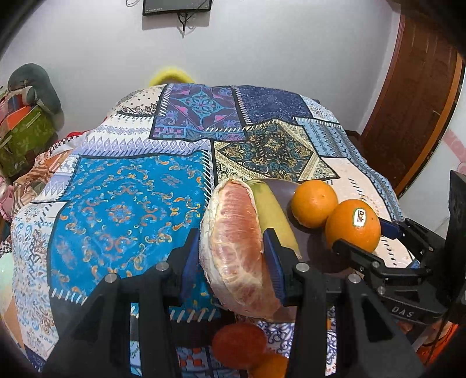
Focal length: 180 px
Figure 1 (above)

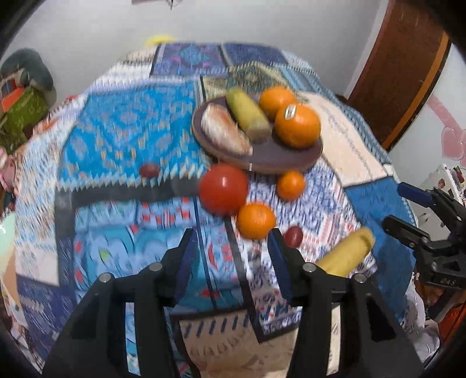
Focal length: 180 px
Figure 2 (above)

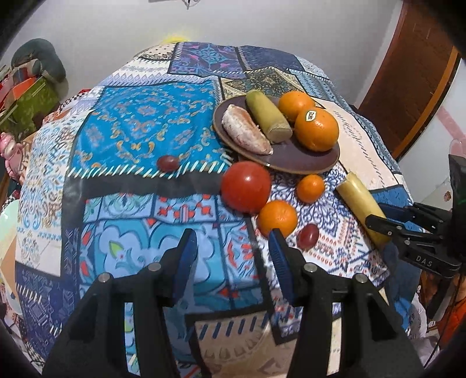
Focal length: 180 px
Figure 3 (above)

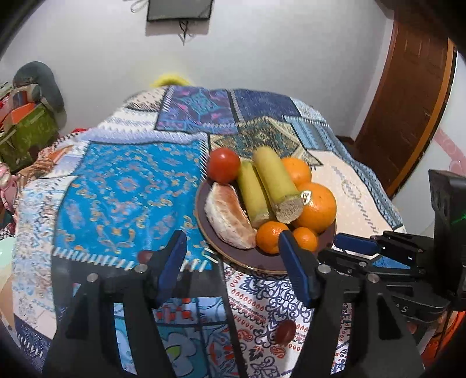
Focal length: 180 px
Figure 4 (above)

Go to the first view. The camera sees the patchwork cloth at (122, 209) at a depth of 20 cm.
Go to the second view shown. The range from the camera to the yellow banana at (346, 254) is 14 cm.
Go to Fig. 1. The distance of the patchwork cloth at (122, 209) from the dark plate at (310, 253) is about 24 cm.
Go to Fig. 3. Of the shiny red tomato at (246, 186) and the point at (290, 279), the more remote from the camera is the shiny red tomato at (246, 186).
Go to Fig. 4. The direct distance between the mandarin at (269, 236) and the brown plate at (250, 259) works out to 3 cm.
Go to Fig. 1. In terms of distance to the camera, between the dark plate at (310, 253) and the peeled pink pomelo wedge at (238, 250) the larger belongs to the dark plate.
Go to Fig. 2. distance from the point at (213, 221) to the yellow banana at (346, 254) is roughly 14 cm
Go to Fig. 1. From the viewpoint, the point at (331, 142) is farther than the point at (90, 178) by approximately 18 cm.
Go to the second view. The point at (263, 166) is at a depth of 20 cm.
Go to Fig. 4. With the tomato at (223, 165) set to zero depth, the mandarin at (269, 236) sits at -6 cm.
